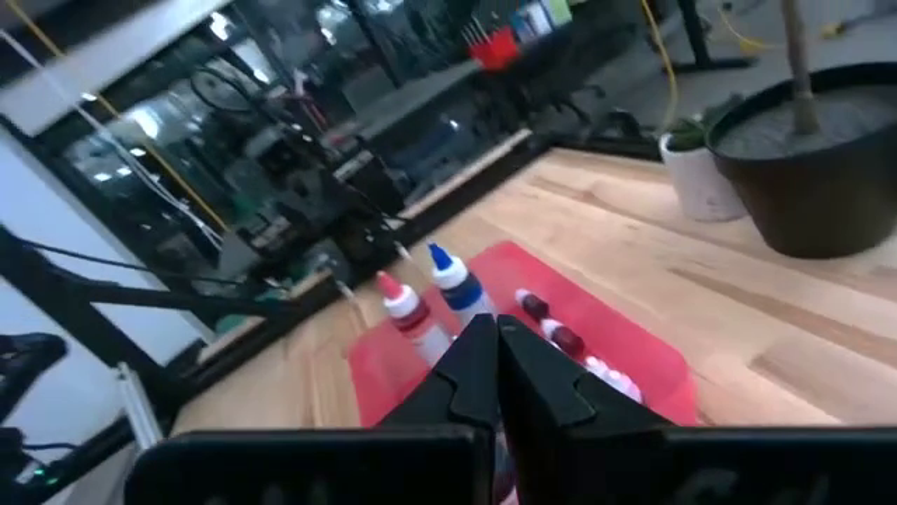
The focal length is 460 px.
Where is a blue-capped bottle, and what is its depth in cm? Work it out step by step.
Position in the image: (468, 300)
Opposite edges: (441, 292), (471, 272)
Apparent size = sqrt((471 - 441)^2 + (292 - 272)^2) = 36 px
Physical size: about 3.1 cm
Distance from the camera = focal length * physical size / apparent size = 460 * 3.1 / 36 = 39.6 cm
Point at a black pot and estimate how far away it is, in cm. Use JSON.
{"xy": [817, 195], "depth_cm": 28.3}
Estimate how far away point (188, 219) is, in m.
3.021
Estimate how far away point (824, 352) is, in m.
0.271
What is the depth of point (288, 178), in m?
0.518
